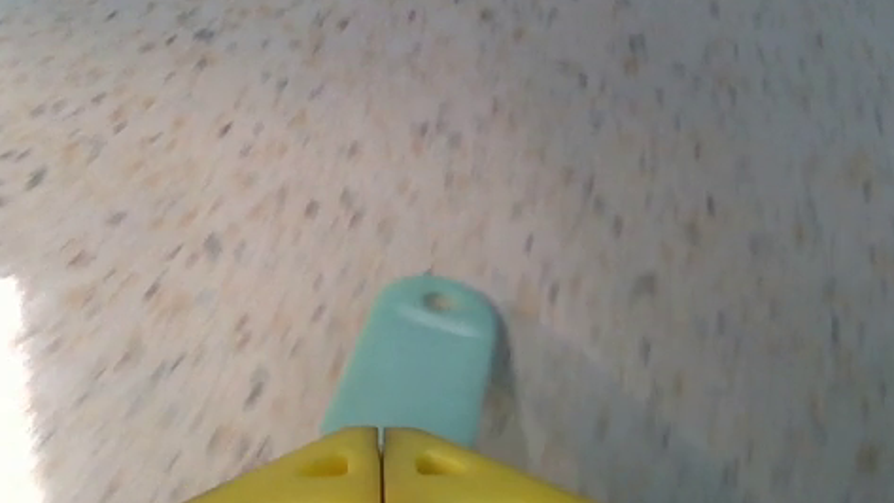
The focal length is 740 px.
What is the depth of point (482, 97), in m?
0.15
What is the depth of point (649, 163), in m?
0.15
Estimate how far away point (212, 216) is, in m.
0.14
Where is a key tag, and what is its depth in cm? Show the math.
Location: (412, 365)
Edges: (356, 346), (490, 385)
Size in pixels = sqrt((490 - 356)**2 + (385 - 346)**2) = 140 px
True size ~ 2.3 cm
Depth = focal length * true size / size in pixels = 740 * 2.3 / 140 = 12.2 cm
